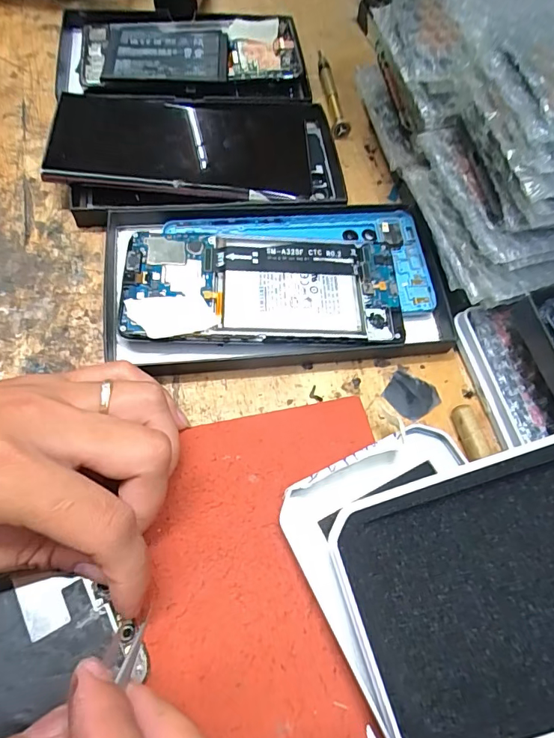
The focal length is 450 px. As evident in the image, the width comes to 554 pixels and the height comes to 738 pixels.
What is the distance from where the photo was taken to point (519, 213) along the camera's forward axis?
20.9 centimetres

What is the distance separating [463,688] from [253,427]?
13.5 cm

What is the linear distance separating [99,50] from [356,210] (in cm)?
22.0

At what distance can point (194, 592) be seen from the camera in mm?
193

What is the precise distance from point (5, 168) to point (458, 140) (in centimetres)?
27.1

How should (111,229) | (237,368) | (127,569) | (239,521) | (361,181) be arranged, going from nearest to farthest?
(127,569), (239,521), (237,368), (111,229), (361,181)

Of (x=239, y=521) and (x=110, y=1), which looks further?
(x=110, y=1)

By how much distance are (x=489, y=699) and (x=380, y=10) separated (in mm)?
337

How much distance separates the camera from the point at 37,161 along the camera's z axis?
29.2 centimetres

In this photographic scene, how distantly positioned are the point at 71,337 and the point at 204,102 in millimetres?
186

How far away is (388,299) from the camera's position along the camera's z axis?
25.5 cm

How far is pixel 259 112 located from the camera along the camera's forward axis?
315mm

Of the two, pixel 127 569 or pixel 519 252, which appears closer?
pixel 127 569

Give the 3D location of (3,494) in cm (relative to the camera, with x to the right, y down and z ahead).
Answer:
(-8.8, 4.0, 14.6)

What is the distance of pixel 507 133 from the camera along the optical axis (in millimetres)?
195

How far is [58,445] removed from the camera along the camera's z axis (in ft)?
0.54

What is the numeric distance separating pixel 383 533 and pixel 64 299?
8.09 inches

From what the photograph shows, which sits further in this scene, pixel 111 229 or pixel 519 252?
pixel 111 229

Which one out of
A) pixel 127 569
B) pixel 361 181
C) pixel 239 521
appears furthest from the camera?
pixel 361 181

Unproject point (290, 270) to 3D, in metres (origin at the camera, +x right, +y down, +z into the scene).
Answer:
(0.007, -0.055, 0.255)

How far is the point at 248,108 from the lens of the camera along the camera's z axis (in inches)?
12.28

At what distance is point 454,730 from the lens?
6.41 inches

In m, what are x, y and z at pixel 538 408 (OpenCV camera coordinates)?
(0.134, 0.020, 0.232)
